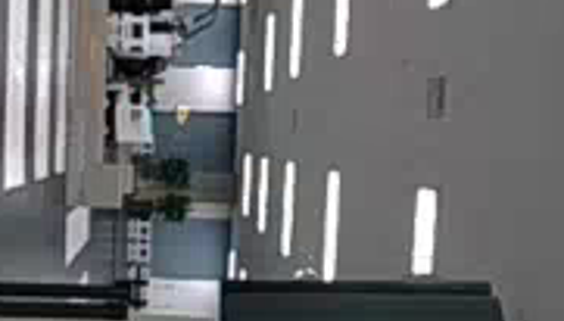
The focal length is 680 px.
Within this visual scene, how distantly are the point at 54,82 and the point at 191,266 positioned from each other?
18.422 feet

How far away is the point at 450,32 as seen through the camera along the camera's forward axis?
4287 mm

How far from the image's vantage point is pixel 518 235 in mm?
3413

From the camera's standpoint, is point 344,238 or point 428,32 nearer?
point 428,32

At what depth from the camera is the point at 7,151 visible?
149.79 inches

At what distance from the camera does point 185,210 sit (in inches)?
406.93

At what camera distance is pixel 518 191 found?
343.3 cm

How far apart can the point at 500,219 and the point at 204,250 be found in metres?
7.314

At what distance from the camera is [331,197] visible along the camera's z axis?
6.623 metres

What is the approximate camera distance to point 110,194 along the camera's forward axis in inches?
257.65

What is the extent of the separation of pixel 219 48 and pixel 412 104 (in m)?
6.046

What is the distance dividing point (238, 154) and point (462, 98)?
263.78 inches

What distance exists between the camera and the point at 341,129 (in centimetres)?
649.4

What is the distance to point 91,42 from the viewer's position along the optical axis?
6.303m

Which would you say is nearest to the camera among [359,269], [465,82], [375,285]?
[375,285]

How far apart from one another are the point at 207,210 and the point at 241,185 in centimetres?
66.1

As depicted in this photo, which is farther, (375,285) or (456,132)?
(456,132)

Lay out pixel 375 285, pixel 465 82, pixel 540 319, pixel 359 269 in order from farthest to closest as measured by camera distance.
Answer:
pixel 359 269 → pixel 465 82 → pixel 540 319 → pixel 375 285

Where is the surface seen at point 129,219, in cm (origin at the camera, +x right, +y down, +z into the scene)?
(-233.9, 90.5, 1005.2)

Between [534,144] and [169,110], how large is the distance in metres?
7.603

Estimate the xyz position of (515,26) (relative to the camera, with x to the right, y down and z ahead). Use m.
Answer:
(1.099, -0.646, 3.545)

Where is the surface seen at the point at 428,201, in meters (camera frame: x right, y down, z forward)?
(0.886, 0.259, 4.477)
